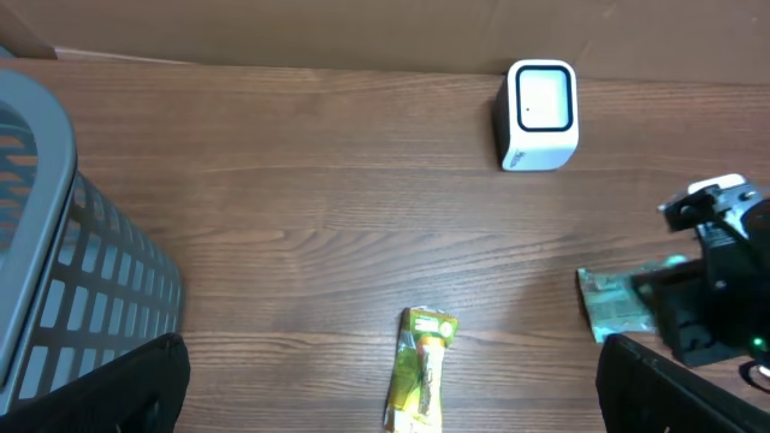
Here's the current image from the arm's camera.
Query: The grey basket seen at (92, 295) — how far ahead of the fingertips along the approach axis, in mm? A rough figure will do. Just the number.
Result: 139
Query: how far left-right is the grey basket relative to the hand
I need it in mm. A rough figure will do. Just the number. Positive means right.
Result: -198
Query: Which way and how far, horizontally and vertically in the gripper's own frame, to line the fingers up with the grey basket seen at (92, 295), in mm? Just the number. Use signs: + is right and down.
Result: [-198, 88]
